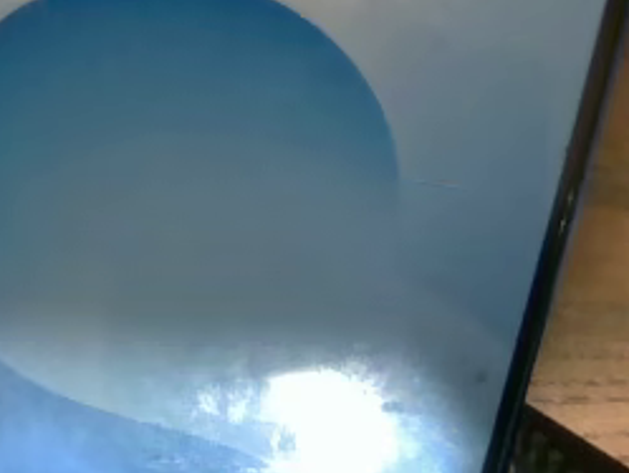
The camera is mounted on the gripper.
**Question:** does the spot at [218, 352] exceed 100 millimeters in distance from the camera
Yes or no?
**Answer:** No

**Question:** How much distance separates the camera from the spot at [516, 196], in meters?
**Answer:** 0.079 meters

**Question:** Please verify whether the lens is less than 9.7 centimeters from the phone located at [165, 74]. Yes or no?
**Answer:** Yes

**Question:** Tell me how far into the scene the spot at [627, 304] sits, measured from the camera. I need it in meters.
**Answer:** 0.098 meters

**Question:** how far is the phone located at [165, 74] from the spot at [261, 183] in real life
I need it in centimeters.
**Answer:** 1.3 centimeters

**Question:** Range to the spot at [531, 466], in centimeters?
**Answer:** 9.2 centimeters

